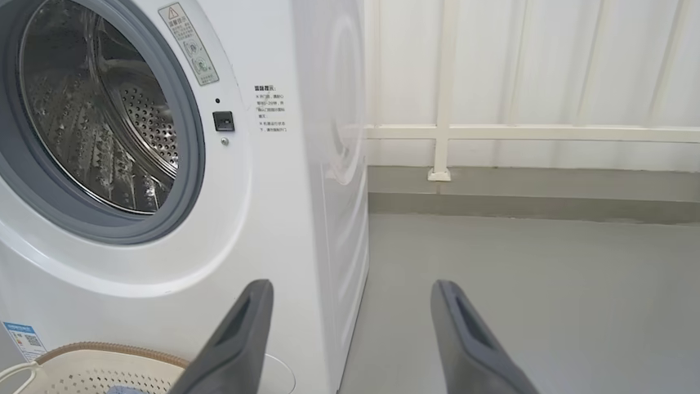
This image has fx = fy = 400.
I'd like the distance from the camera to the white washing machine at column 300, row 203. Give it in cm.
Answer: 44.0 centimeters, roughly.
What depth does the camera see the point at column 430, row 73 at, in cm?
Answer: 121.7 centimeters or so.
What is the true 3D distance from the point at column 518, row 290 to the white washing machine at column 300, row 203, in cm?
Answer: About 63.2 centimeters.
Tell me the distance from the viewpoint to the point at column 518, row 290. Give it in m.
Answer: It's about 0.872 meters away.
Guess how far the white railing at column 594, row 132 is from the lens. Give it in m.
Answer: Depth: 1.147 meters.
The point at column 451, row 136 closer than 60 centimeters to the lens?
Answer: No.
